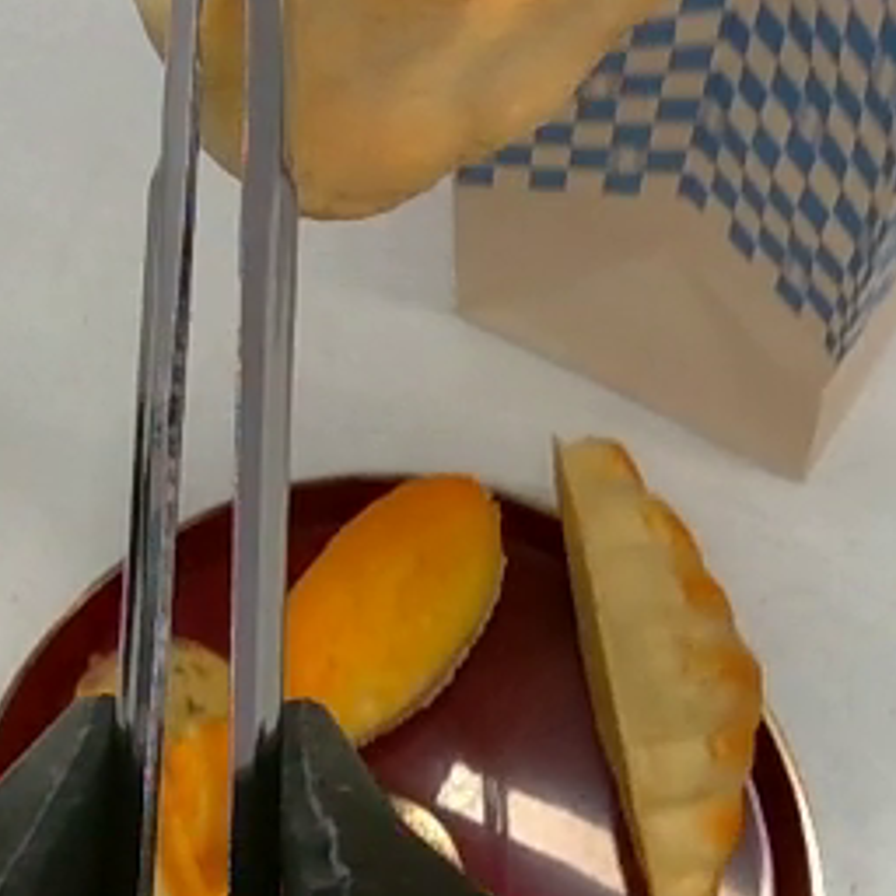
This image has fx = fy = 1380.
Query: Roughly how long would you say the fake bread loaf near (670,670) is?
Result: about 0.149 metres
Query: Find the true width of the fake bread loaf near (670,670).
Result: about 0.053 metres
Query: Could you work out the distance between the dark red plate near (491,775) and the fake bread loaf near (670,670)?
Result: about 0.080 metres
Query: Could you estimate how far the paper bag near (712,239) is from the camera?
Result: about 0.407 metres
